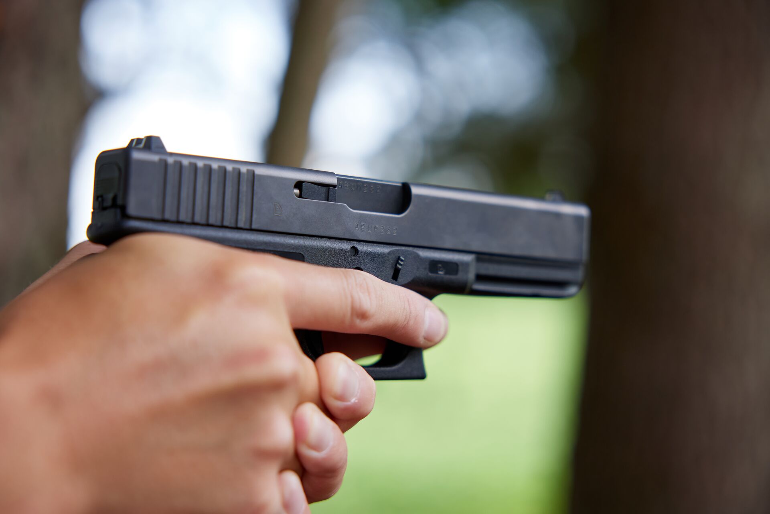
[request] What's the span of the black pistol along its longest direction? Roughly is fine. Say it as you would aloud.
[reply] eighteen centimetres
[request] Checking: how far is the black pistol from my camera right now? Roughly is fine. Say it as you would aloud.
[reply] twenty-three centimetres
